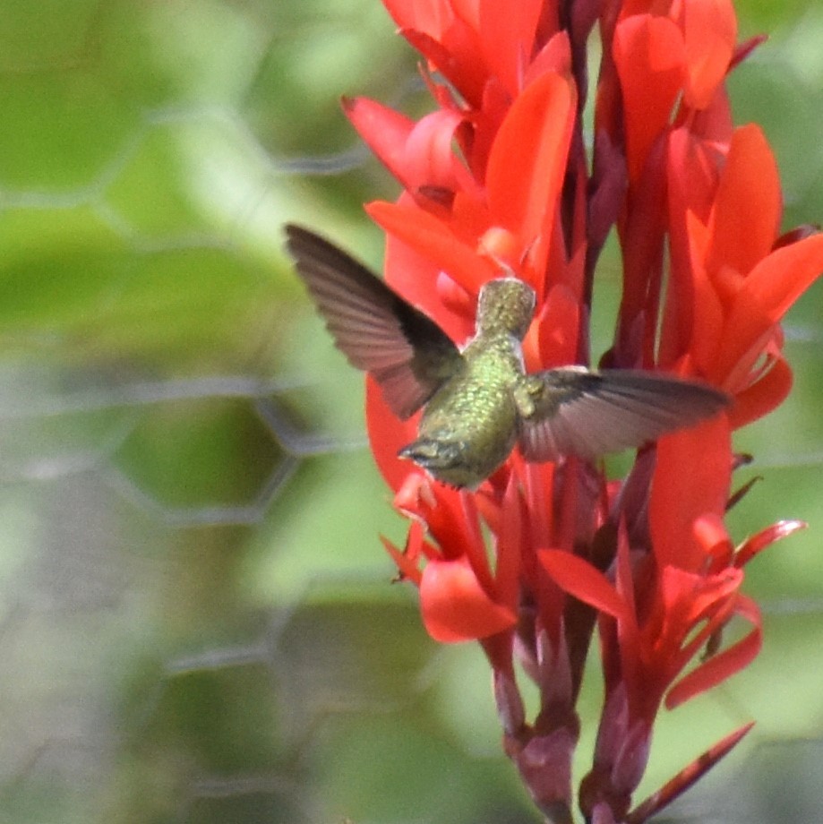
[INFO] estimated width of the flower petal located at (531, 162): 0.016 metres
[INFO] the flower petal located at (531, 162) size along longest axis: 0.046 metres
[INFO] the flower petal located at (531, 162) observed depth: 0.381 metres
